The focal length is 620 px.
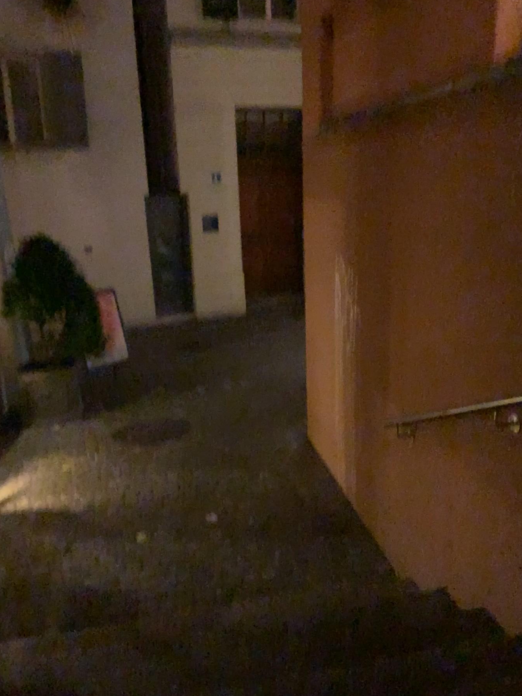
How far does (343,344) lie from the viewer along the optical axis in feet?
12.8

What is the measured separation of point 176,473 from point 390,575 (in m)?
2.08

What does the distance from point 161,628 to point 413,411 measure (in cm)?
151

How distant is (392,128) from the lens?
9.80 ft

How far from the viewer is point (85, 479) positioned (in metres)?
4.80

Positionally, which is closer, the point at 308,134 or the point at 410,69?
the point at 410,69

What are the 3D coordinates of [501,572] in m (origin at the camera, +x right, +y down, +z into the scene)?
(0.88, 0.82, 2.29)

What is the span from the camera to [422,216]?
2726mm

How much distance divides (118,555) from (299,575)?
1.13 meters

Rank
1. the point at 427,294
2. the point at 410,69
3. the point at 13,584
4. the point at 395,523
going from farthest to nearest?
the point at 13,584 → the point at 395,523 → the point at 410,69 → the point at 427,294

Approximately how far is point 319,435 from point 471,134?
2.89 metres

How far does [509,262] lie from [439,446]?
0.96m

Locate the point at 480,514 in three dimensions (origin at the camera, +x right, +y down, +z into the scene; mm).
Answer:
(853, 645, 2426)

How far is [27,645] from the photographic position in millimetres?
2694

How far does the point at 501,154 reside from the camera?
2108 millimetres

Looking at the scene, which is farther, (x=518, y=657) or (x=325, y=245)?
(x=325, y=245)

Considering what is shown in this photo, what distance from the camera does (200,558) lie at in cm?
373

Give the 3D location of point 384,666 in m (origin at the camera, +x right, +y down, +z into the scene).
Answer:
(0.42, 1.07, 2.12)

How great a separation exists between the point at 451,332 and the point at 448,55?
3.83ft

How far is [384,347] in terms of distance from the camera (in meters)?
3.29

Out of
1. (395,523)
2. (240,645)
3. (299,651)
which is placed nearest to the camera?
(299,651)

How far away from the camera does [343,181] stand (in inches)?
147
